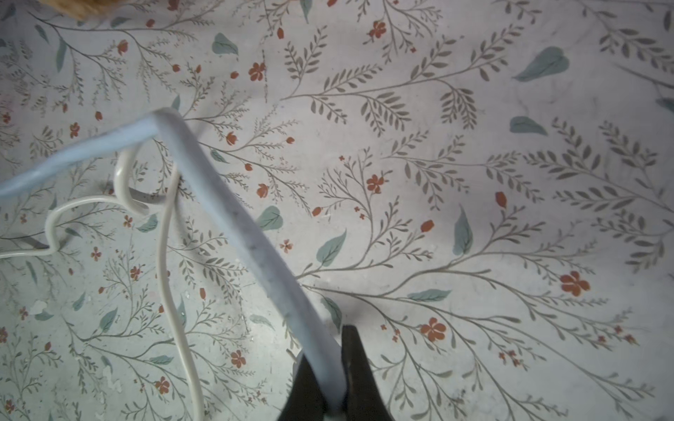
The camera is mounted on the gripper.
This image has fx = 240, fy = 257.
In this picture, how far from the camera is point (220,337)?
8.4 inches
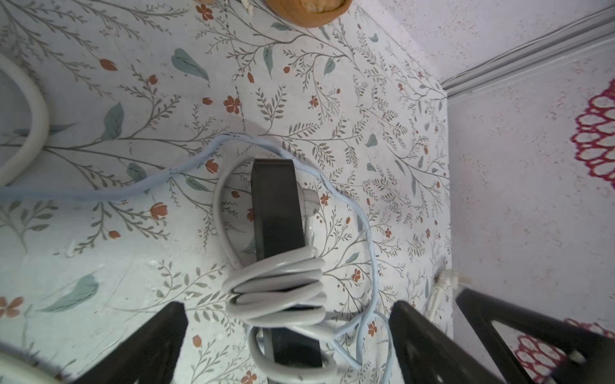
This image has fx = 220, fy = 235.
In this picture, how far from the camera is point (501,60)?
16.9 inches
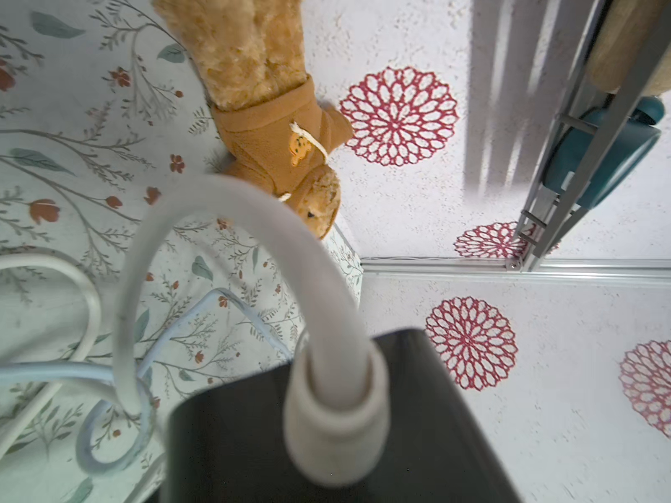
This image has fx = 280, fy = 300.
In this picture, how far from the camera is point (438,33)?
12.0 inches
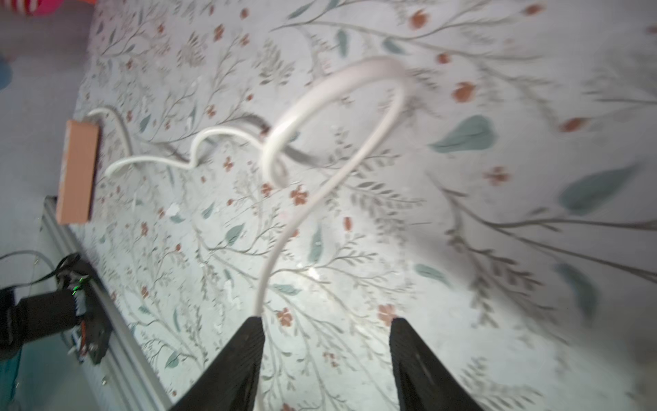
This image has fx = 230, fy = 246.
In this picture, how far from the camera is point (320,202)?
7.2 inches
